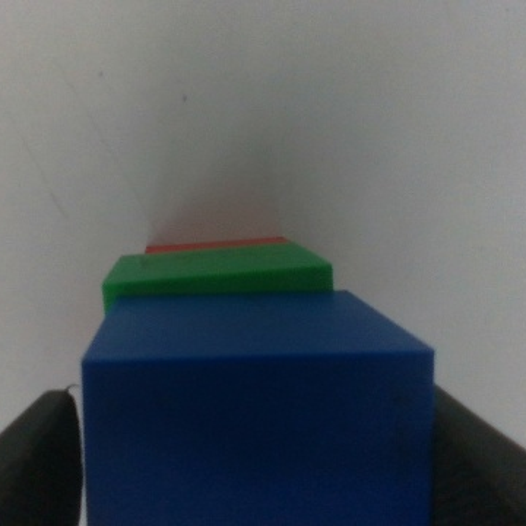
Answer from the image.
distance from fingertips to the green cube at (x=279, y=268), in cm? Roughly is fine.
From the fingertips, the distance to the green cube at (x=279, y=268) comes to 6cm.
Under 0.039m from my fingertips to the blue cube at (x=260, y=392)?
Yes
